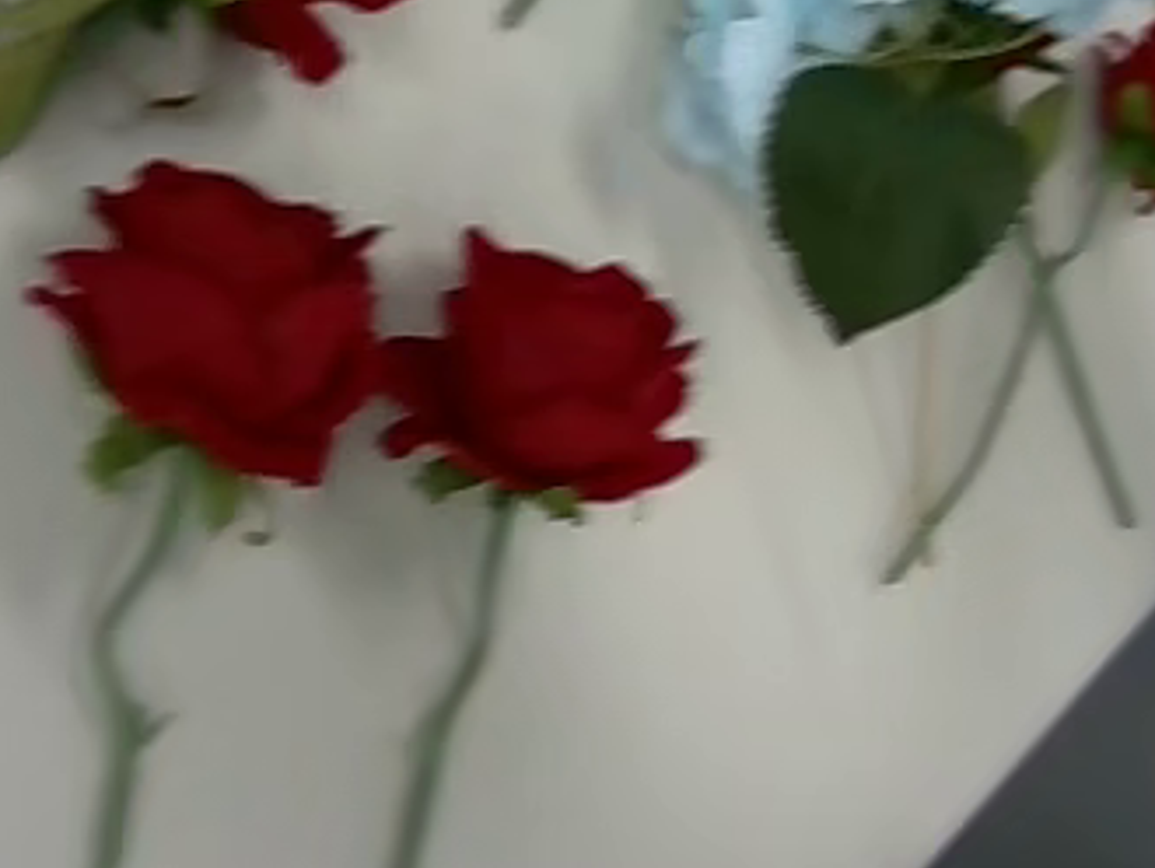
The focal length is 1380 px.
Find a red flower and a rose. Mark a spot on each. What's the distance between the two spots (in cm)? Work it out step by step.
Red flower: at (523, 376), depth ~ 36.9 cm
Rose: at (229, 320), depth ~ 31.3 cm
Difference in the image plane ~ 6.3 cm
Depth difference = 36.9 - 31.3 = 5.6 cm
Total distance = sqrt(difference in the image plane**2 + depth difference**2) = sqrt(6.3**2 + 5.6**2) = 8.4 cm
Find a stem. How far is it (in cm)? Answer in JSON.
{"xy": [421, 778], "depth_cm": 41.0}
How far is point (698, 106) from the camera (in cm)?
47.0
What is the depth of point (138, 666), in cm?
35.9
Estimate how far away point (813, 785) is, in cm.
52.1
